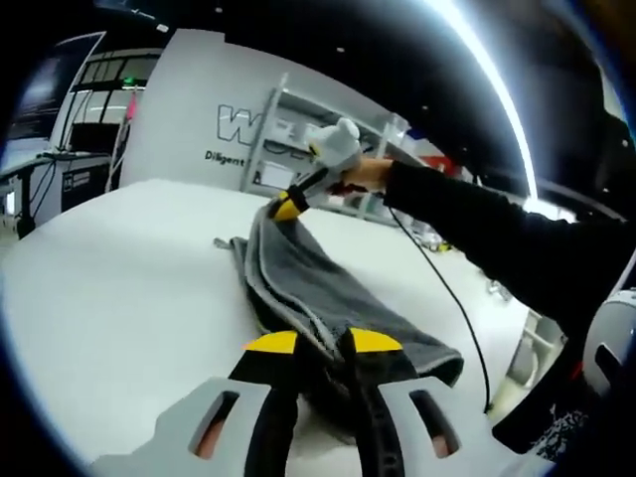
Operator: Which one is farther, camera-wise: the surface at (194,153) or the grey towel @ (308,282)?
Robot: The surface at (194,153) is the more distant one.
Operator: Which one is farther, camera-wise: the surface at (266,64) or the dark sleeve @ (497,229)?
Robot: The surface at (266,64) is the more distant one.
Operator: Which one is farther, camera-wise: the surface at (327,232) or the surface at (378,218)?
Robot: The surface at (378,218) is the more distant one.
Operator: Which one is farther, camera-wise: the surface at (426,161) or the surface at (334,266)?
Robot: The surface at (426,161) is the more distant one.
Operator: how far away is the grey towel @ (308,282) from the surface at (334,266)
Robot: Just about 0.2 feet.
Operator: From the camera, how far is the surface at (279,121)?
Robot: The camera is 6.7 feet from the surface at (279,121).
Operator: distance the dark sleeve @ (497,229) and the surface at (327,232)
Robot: Roughly 1.8 feet.
